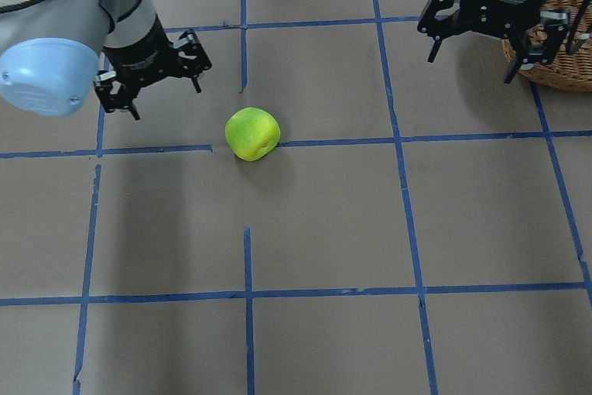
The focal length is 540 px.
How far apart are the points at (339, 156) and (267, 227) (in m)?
0.165
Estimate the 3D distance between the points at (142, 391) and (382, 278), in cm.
37.3
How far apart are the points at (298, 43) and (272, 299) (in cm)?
44.6
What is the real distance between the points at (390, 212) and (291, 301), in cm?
20.5
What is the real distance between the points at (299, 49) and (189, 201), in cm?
33.2
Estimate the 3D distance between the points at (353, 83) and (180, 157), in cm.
31.9
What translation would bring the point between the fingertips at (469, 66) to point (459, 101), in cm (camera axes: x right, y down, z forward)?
8.6, 2.1, 23.5
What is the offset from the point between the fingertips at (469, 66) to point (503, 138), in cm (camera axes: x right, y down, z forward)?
14.1, 8.2, 20.0
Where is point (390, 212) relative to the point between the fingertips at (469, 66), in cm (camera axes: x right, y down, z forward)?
-5.0, 19.7, 16.2
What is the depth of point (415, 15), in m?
0.973
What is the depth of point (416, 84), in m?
0.914
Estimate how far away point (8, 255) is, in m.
0.830
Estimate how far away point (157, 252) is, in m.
0.822
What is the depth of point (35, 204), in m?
0.864
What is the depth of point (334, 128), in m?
0.891
